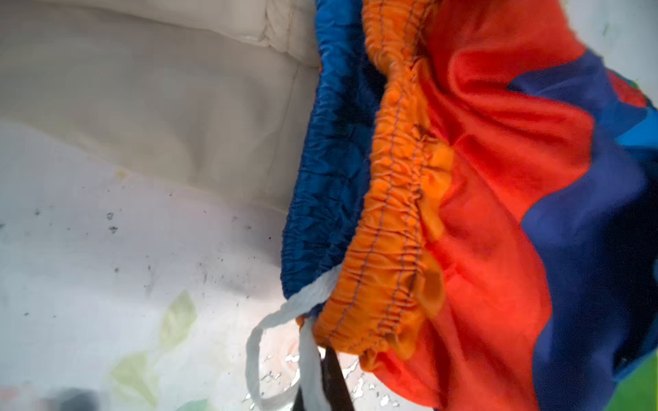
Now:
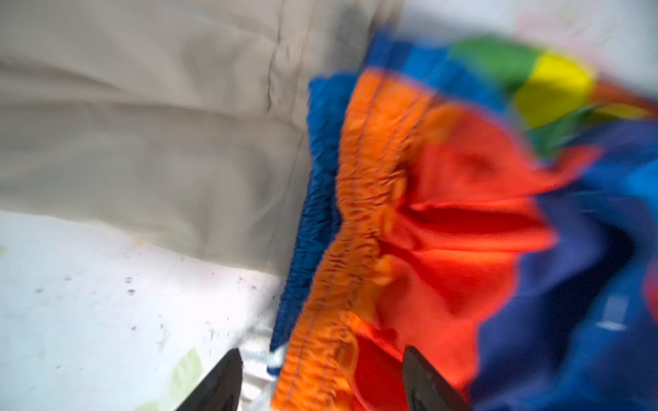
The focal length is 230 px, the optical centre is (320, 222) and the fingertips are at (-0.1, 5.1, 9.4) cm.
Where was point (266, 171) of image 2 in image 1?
[262, 99]
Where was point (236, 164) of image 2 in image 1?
[232, 88]
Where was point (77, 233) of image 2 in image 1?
[50, 162]
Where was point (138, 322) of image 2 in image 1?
[122, 263]
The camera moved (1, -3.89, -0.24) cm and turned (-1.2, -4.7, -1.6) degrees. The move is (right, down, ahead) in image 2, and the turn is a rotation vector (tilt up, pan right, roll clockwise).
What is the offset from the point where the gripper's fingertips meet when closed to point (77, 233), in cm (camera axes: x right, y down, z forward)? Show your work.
Match in image 1: (50, 162)
Lens distortion: small
Without the rotation = (50, 162) rotated by (1.2, 4.7, 1.6) degrees = (91, 155)
Disparity in y = 155 - 233 = -78 px
Pixels from centre = 155 - 222 = -67 px
Depth = (focal length × move down - pixels from centre × move ahead) / disparity = (230 × (-3.89) - (-67) × (-0.24)) / (-78) = (-894.7 - 16.08) / (-78) = -910.78 / (-78) = 11.7 cm
Right of the camera = (x - centre x) × depth / focal length = (77 - 320) × 11.7 / 230 = -12.4 cm
Down from the camera = (y - centre y) × depth / focal length = (233 - 222) × 11.7 / 230 = 0.6 cm
From the fingertips = (right, down, depth) - fingertips = (-12.4, 0.6, 11.7) - (-0.1, 5.1, 9.4) = (-12.3, -4.5, 2.3) cm
Between the fingers? no
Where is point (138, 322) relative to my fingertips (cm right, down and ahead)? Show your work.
Match in image 1: (122, 263)
Lens distortion: small
Without the rotation = (122, 263) rotated by (1.2, 4.7, 1.6) degrees = (152, 251)
Disparity in y = 251 - 322 = -71 px
Pixels from centre = 251 - 222 = 29 px
Depth = (focal length × move down - pixels from centre × move ahead) / disparity = (230 × (-3.89) - 29 × (-0.24)) / (-71) = (-894.7 - (-6.96)) / (-71) = -887.74 / (-71) = 12.5 cm
Right of the camera ≈ -9.9 cm
Down from the camera ≈ 5.0 cm
From the fingertips = (right, down, depth) - fingertips = (-9.9, 5.0, 12.5) - (-0.1, 5.1, 9.4) = (-9.8, -0.1, 3.1) cm
Between the fingers? no
